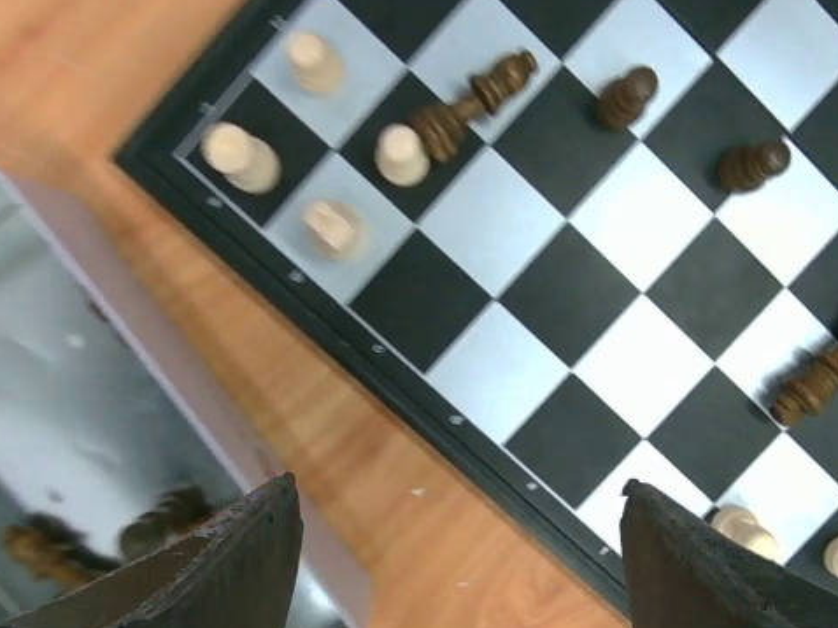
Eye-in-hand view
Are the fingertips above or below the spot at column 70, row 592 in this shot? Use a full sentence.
In the shot, the fingertips are above the spot at column 70, row 592.
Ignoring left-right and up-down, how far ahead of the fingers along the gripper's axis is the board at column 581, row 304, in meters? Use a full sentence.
Moving straight along its axis, the tool tip reaches the level of the board at column 581, row 304 after 0.108 meters.
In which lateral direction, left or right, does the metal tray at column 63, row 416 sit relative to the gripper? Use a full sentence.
Compared with the jaws, the metal tray at column 63, row 416 is off to the left.
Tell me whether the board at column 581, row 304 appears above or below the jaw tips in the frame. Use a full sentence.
In the frame, the board at column 581, row 304 is above the jaw tips.
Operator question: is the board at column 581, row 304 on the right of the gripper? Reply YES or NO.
YES
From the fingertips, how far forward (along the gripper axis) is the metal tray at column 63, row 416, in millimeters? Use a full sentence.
Measured along the approach axis, the fingertips are short of the metal tray at column 63, row 416 by 86 millimeters.
